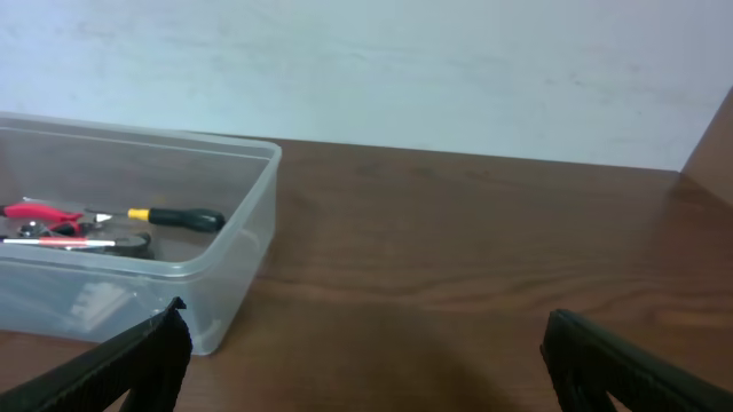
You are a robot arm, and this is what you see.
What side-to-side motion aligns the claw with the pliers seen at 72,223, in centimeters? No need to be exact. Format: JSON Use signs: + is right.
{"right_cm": -29}
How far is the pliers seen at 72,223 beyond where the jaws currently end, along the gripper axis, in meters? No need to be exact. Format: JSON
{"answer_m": 0.25}
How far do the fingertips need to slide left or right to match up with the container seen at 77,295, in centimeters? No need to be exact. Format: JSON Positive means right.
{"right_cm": -18}
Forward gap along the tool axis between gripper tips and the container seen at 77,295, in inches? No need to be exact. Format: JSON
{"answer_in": 4}
